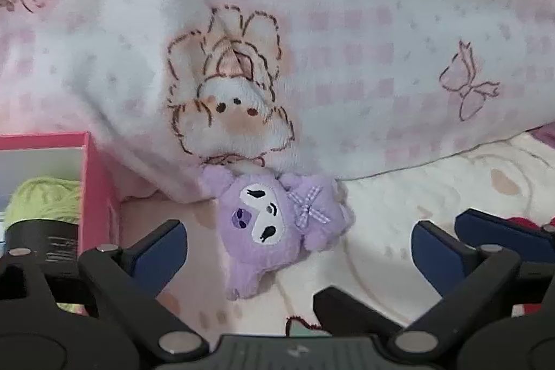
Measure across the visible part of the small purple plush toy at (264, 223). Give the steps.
Real size ≈ 10.2 cm
Edges: (219, 233), (344, 207)
Apparent size = √((344 - 219)² + (233 - 207)²) = 128 px
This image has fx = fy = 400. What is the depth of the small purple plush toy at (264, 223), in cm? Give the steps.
Distance from the camera = focal length × real size / apparent size = 400 × 10.2 / 128 = 31.9 cm
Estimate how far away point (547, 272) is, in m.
0.080
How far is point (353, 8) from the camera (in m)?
0.300
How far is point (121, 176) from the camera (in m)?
0.290
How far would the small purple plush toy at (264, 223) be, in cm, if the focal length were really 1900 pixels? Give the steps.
Distance from the camera = focal length × real size / apparent size = 1900 × 10.2 / 128 = 151.4 cm
